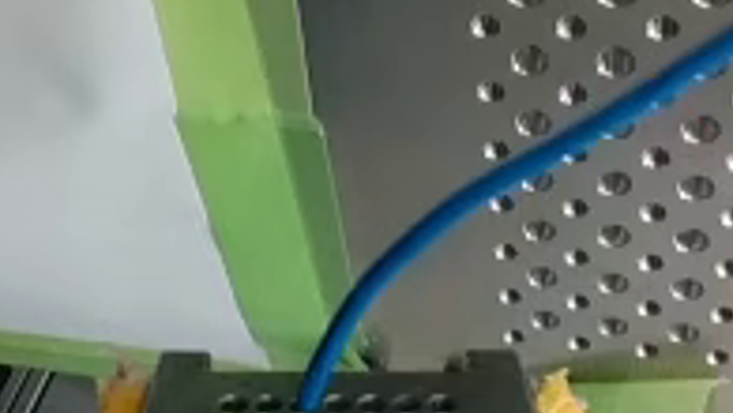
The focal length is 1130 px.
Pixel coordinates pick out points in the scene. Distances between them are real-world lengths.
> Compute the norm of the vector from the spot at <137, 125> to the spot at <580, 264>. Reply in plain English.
Measured in 3D, the distance from the spot at <137, 125> to the spot at <580, 264> is 0.136 m.
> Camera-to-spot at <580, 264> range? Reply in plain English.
In this image, the depth of the spot at <580, 264> is roughly 0.330 m.
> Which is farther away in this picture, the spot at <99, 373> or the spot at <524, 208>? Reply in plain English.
Comparing the spot at <99, 373> with the spot at <524, 208>, the object at greater depth is the spot at <99, 373>.
